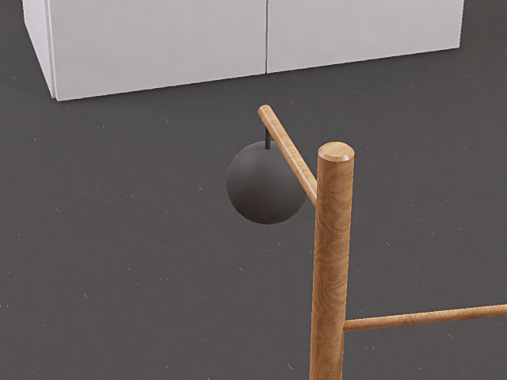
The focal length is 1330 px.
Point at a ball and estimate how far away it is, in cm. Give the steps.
Pixel: (264, 185)
Opposite edges: (240, 151), (282, 221)
Size in pixels = sqrt((282 - 240)**2 + (221 - 151)**2) = 82 px
Physical size ~ 5.3 cm
Distance from the camera = focal length * physical size / size in pixels = 1330 * 5.3 / 82 = 86.0 cm
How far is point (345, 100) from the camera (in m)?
1.558
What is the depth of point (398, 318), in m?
0.792
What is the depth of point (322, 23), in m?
1.596
